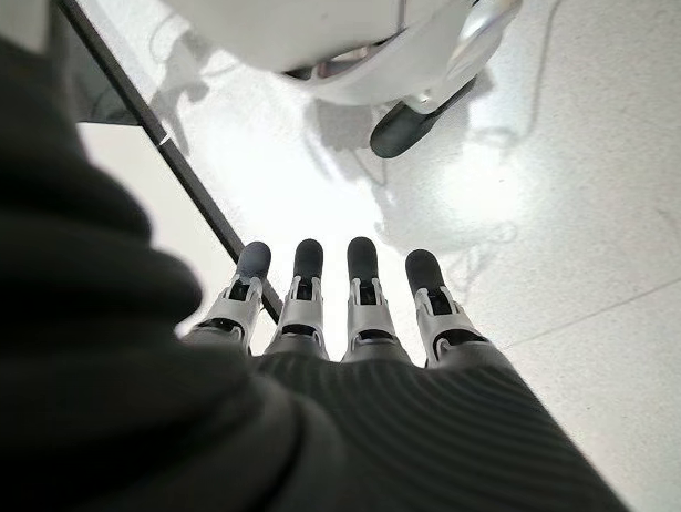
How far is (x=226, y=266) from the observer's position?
1.905ft

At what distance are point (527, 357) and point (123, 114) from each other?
0.846 m

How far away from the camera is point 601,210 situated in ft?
1.797

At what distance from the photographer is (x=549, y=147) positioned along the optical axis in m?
0.539

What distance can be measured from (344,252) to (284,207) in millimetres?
149

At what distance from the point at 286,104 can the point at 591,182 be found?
50.8 centimetres

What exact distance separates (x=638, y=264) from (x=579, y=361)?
0.619ft

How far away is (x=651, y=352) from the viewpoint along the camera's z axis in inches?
23.26

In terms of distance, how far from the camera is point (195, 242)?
543mm

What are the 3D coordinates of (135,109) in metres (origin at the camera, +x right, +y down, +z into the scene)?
(-0.390, -0.281, 0.597)

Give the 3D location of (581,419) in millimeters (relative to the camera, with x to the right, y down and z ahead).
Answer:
(439, 299, 650)

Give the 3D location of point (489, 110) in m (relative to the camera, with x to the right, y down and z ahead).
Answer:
(0.229, -0.226, 0.540)

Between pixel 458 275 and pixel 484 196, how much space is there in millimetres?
142

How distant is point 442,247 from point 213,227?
42.3 centimetres

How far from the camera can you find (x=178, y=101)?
633 millimetres

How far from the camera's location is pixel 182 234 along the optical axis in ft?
1.714

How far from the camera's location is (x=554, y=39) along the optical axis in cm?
49.8

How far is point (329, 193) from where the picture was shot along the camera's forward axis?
62.9 cm
